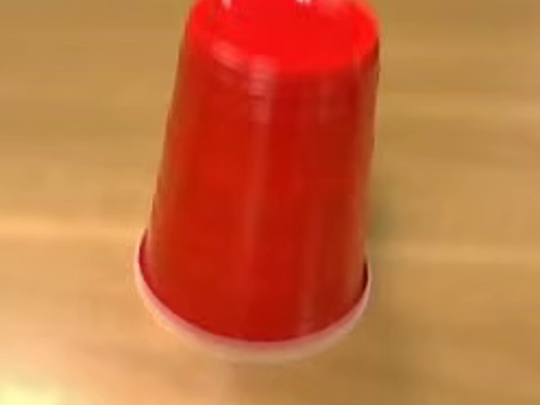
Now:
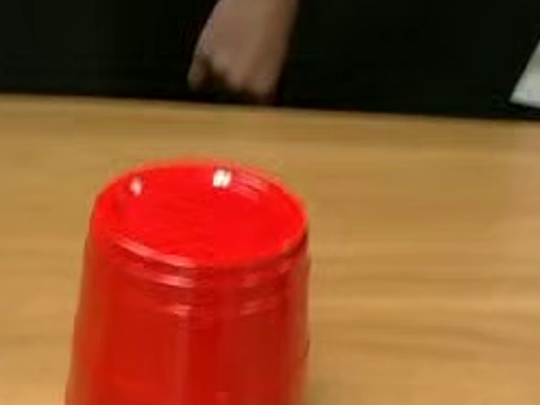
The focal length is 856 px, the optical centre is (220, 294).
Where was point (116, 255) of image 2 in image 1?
[207, 61]
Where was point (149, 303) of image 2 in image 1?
[235, 105]
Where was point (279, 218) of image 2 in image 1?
[354, 32]
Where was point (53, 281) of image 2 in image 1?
[136, 72]
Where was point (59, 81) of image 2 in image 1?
out of view
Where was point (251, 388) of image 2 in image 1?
[321, 183]
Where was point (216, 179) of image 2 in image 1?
out of view
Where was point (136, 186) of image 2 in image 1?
out of view
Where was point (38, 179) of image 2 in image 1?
out of view
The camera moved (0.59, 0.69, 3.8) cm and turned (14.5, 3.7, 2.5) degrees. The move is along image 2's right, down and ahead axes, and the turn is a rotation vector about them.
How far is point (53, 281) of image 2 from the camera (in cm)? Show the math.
Match in image 1: (136, 72)
Lens distortion: small
Corrected for the turn = (136, 72) rotated by (-14.5, -3.7, -2.5) degrees = (78, 297)
Disparity in x = 78 - 53 = 25 px
Pixels from centre = 78 - 220 = -142 px
Depth = (focal length * move right - pixels from centre * move ahead) / disparity = (856 * 0.59 - (-142) * 3.8) / 25 = (505.04 - (-539.6)) / 25 = 1044.64 / 25 = 41.8 cm
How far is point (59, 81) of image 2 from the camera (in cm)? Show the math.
Match in image 1: out of view, so can't triangulate
Depth by eye ≈ 66.9 cm
